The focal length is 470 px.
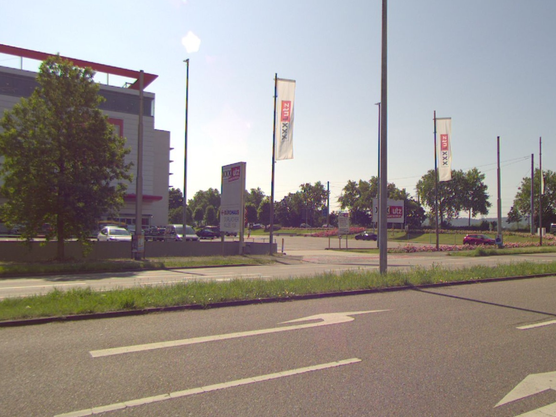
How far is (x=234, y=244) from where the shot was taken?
118 ft

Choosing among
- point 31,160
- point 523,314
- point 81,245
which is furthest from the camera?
point 81,245

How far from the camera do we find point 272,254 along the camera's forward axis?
93.6 ft

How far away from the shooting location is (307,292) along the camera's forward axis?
29.6 feet

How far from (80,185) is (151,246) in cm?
1095

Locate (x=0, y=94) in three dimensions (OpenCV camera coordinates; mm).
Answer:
(-42685, -16855, 74362)

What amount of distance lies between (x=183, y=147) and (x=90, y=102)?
10.3m

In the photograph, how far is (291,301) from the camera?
8.34m

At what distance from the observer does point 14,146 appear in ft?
72.8

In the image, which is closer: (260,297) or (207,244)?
(260,297)

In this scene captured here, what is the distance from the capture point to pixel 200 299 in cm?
790

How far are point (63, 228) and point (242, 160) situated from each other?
10.8 metres

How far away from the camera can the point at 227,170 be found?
3076cm

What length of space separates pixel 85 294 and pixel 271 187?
2240cm

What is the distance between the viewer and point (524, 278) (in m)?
12.0

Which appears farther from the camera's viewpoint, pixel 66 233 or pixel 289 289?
pixel 66 233

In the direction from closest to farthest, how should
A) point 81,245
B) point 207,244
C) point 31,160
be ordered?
point 31,160 → point 81,245 → point 207,244

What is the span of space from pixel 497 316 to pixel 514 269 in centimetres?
667

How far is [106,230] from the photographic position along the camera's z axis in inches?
1310

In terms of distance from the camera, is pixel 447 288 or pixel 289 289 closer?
pixel 289 289

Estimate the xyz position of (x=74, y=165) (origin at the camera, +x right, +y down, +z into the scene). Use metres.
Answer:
(-10.07, -2.05, 23.70)

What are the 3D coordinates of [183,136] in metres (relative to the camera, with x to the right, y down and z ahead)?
(-6.88, -5.05, 34.59)

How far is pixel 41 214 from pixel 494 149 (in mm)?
36905
